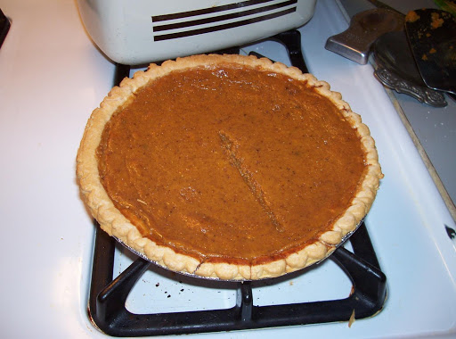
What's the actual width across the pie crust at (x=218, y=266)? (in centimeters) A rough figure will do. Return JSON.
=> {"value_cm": 23}
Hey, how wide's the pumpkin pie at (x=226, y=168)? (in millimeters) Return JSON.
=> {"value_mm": 251}
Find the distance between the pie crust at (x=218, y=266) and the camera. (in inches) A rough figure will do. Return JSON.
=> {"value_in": 20}
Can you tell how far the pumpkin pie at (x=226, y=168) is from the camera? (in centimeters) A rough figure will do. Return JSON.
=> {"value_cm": 57}
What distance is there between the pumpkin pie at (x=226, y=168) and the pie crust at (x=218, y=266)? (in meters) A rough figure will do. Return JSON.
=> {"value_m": 0.10}
